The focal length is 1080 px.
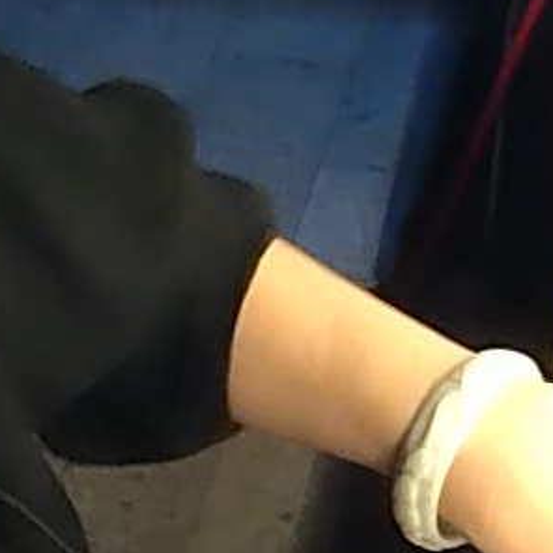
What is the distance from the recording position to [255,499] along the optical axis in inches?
59.43

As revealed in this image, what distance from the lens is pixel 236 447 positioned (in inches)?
59.84

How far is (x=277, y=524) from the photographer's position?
1.496m

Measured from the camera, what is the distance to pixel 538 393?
299 millimetres

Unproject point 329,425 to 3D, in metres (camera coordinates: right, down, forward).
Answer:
(0.016, 0.046, 0.329)

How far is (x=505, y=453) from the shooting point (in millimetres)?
281

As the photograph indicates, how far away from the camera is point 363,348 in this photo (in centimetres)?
33.5

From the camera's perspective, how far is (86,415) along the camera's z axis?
0.389 m

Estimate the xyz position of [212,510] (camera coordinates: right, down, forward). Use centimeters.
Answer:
(-9.1, 33.1, 151.0)

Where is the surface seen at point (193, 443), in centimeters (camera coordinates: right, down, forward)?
(-3.1, 6.2, 39.7)

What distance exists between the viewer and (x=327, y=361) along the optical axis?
13.16 inches

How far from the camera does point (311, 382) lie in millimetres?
333
